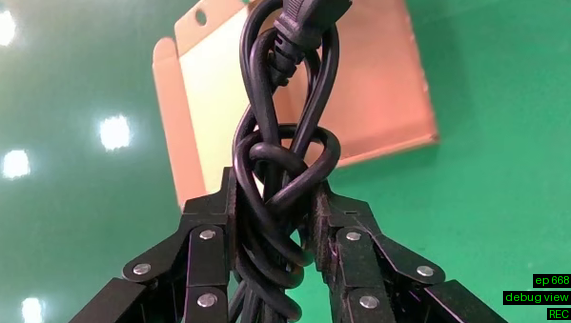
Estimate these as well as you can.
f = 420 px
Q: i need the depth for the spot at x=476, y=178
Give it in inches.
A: About 18.9 in
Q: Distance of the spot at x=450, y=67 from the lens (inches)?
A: About 19.2 in
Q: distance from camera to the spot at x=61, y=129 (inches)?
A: About 29.1 in
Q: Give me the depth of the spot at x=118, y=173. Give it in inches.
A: About 27.0 in
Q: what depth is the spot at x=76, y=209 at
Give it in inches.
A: About 28.6 in
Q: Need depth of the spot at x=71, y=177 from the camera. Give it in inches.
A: About 28.8 in
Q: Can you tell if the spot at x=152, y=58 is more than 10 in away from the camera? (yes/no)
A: Yes
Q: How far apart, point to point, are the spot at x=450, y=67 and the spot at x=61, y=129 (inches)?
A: About 25.7 in
